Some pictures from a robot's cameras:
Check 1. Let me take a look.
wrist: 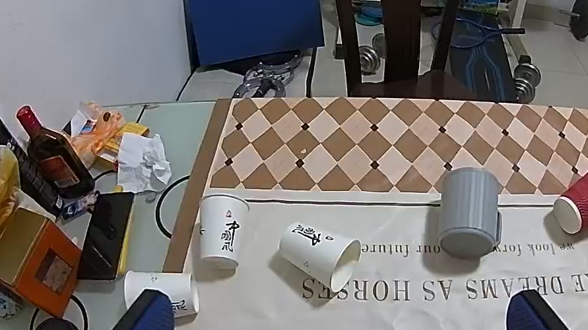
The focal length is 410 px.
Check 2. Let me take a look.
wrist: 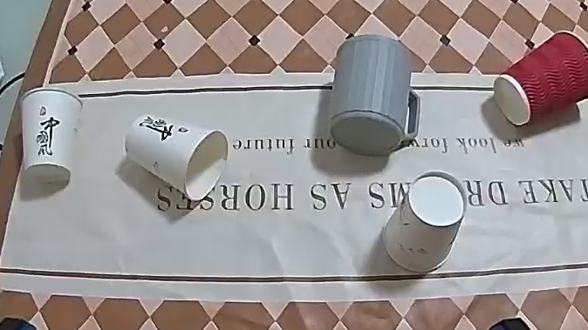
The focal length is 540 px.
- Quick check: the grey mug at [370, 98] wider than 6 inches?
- No
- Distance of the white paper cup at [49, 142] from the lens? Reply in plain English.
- Along the camera's viewing axis, the white paper cup at [49, 142] is 20.6 inches out.
